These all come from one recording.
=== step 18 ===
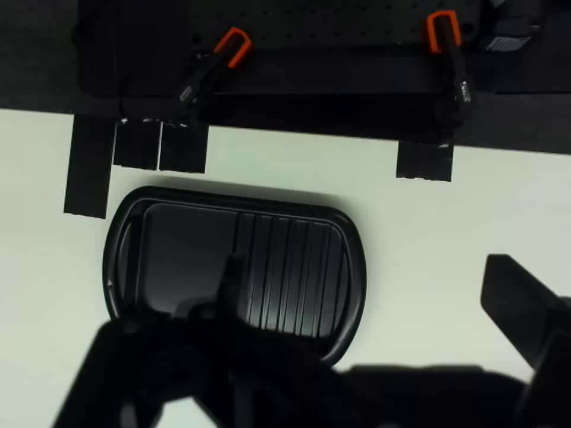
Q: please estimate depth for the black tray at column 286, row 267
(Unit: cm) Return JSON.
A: {"value_cm": 43.1}
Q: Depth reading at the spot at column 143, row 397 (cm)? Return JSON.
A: {"value_cm": 9.0}
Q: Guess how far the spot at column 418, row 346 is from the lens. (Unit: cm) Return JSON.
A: {"value_cm": 41.8}
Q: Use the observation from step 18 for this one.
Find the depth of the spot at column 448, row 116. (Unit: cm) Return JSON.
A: {"value_cm": 45.0}
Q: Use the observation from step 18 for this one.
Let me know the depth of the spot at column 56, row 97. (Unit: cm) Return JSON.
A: {"value_cm": 134.6}
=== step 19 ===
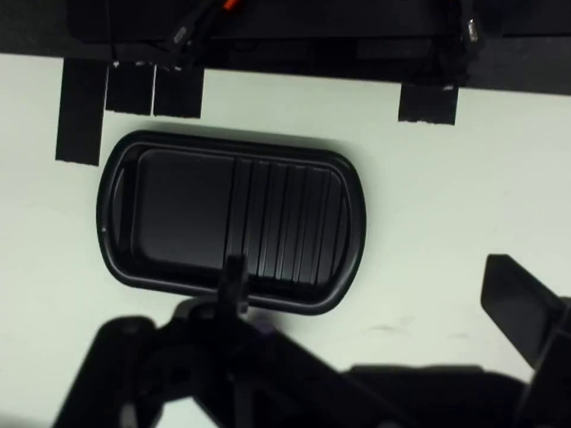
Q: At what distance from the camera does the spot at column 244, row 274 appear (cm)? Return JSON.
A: {"value_cm": 14.4}
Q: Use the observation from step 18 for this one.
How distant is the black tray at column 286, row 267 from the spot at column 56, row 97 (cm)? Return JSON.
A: {"value_cm": 123.2}
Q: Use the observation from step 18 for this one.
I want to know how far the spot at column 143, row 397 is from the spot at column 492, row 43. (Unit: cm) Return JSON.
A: {"value_cm": 45.2}
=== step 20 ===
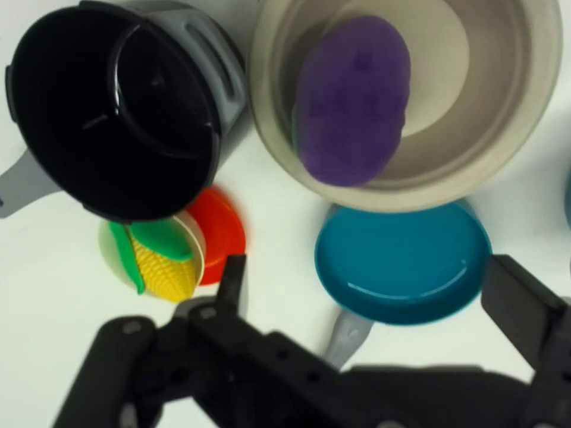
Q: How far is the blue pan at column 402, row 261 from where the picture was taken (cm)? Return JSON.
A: {"value_cm": 32.1}
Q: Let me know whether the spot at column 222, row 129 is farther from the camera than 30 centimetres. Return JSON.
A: {"value": false}
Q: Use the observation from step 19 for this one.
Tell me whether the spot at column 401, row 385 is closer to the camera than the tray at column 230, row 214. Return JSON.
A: {"value": true}
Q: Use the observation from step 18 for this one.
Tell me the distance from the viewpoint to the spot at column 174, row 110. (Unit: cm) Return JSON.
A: {"value_cm": 49.7}
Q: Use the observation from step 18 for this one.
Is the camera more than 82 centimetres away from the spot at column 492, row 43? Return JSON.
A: {"value": false}
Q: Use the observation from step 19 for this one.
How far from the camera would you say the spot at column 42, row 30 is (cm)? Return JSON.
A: {"value_cm": 130.3}
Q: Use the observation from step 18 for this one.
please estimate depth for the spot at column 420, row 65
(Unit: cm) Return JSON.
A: {"value_cm": 44.5}
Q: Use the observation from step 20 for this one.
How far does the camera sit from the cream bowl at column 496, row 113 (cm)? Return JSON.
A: {"value_cm": 23.7}
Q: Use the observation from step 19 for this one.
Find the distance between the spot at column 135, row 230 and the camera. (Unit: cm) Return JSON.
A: {"value_cm": 44.9}
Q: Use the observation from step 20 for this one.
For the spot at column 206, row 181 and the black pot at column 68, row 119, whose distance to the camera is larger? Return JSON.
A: {"value": "black pot at column 68, row 119"}
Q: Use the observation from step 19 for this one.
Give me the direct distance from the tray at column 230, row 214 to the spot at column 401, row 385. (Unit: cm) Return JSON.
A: {"value_cm": 34.9}
